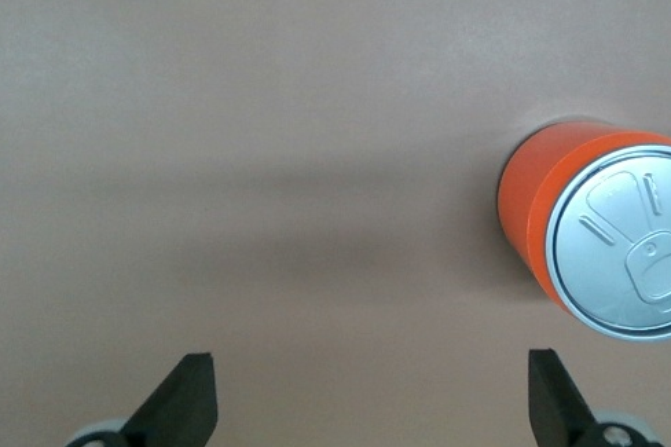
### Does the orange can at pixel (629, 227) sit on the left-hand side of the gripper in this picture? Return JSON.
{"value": false}

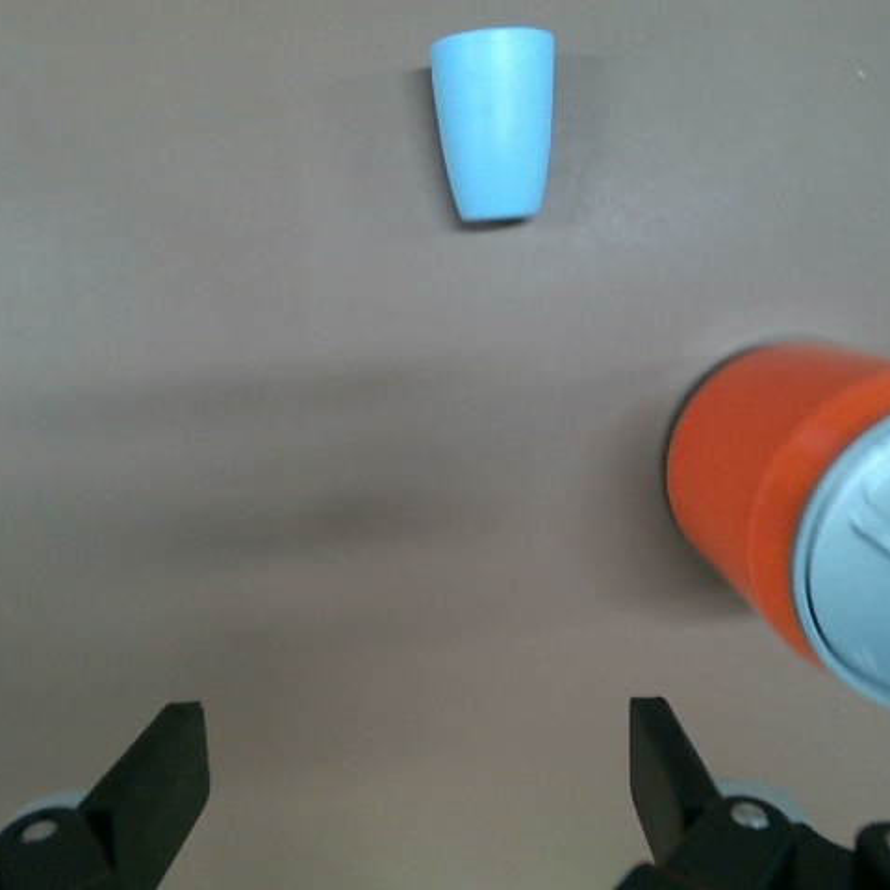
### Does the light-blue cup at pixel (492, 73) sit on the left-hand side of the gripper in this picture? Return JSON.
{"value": false}

